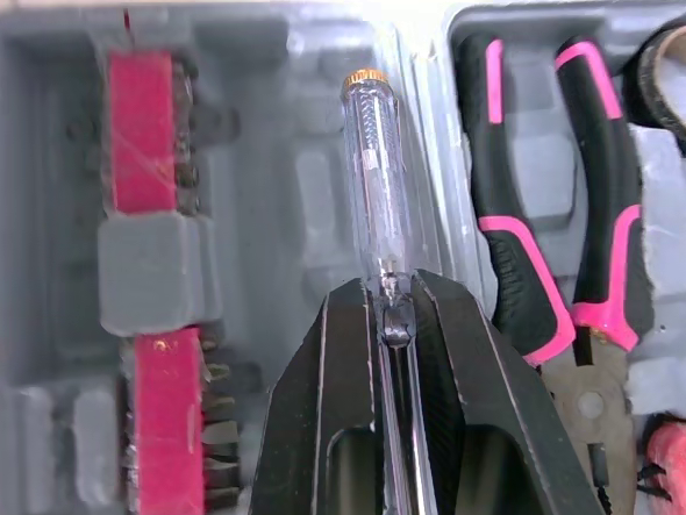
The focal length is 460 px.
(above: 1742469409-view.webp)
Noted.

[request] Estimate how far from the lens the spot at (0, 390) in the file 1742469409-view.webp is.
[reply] roughly 110 mm
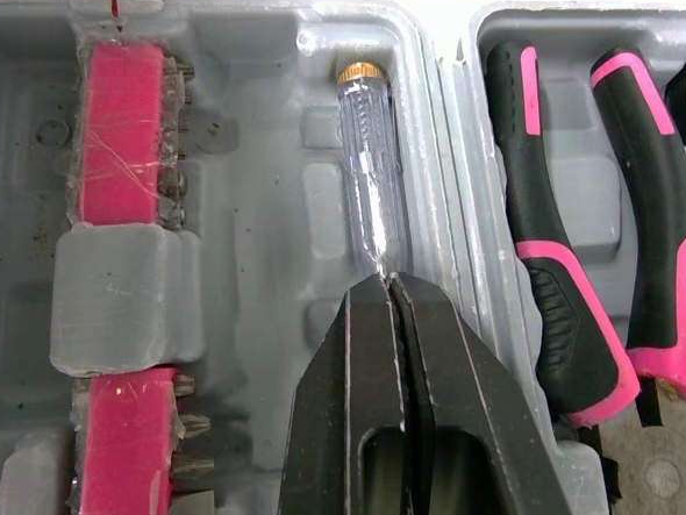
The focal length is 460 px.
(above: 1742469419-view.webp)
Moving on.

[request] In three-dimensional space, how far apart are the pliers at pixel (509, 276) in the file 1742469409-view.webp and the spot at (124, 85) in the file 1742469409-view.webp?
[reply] roughly 117 mm
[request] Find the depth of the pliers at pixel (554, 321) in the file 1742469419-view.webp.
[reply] roughly 103 mm
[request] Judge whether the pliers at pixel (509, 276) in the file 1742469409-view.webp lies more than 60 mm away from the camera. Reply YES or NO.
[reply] YES
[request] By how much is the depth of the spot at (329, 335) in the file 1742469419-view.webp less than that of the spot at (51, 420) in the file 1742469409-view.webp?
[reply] 36 mm
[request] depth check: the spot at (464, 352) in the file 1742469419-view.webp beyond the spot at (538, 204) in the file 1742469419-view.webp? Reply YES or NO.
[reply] NO
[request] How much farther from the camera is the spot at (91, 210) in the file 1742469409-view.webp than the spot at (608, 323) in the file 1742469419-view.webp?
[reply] 22 mm
